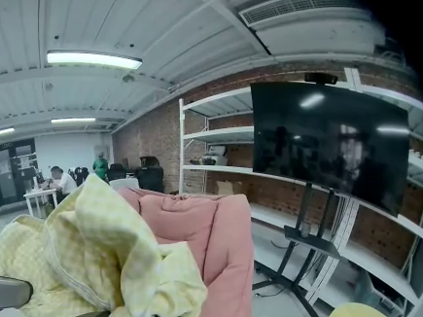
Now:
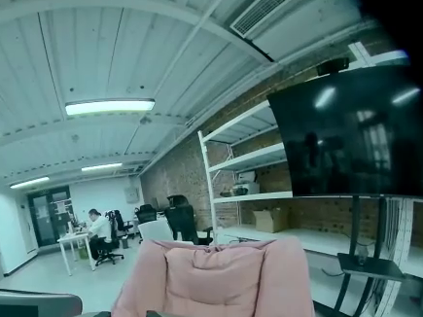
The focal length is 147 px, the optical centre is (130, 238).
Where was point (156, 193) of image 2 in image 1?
[127, 154]
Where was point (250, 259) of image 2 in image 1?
[206, 206]
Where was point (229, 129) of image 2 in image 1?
[210, 104]
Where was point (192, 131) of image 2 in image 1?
[173, 97]
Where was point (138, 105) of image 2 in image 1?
[124, 62]
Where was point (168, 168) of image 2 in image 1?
[143, 130]
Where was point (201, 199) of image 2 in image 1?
[171, 165]
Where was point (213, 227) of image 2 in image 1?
[179, 191]
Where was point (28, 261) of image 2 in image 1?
out of view
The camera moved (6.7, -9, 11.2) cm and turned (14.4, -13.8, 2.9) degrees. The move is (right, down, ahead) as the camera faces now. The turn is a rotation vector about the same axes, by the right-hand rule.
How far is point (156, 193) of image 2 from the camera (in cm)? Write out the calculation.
In image 1: (127, 154)
Lens distortion: too large to triangulate
Depth ≈ 488.9 cm
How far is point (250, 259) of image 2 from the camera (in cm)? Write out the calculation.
In image 1: (206, 206)
Lens distortion: too large to triangulate
Depth ≈ 41.7 cm
